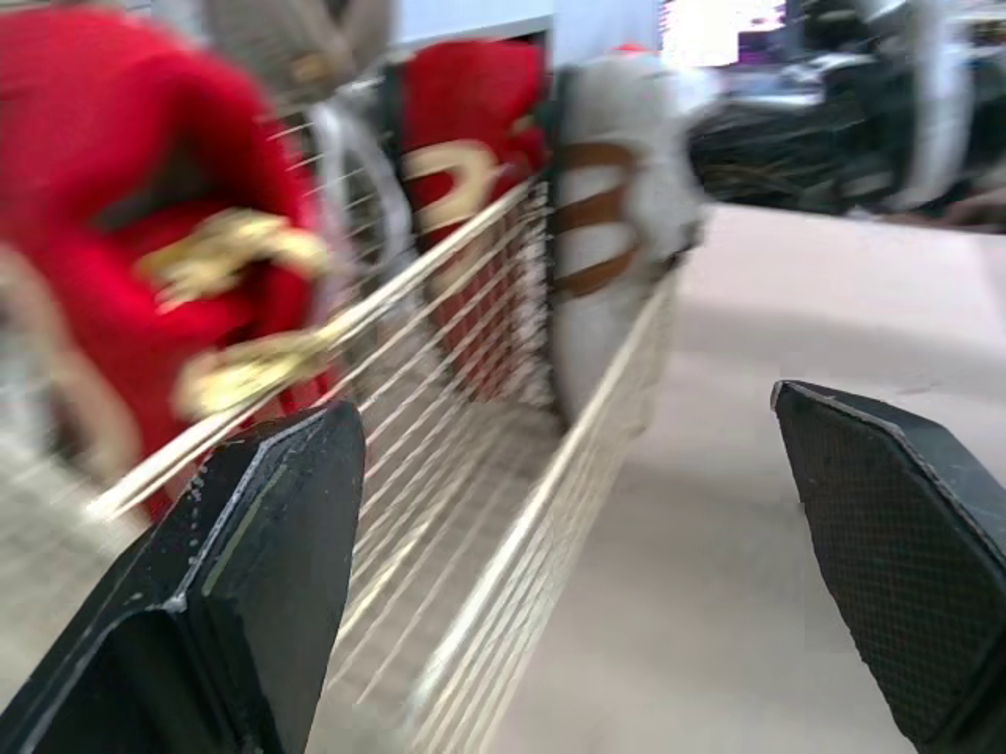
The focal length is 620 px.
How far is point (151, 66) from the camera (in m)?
0.116
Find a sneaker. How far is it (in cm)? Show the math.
Position in the image: (626, 197)
Edge pixels: (550, 238), (698, 238)
Apparent size = 698 − 550 = 148 px
Real size ≈ 6.2 cm
Distance from the camera = focal length × real size / apparent size = 620 × 6.2 / 148 = 26.0 cm
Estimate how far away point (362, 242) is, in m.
0.265
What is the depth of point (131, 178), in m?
0.121
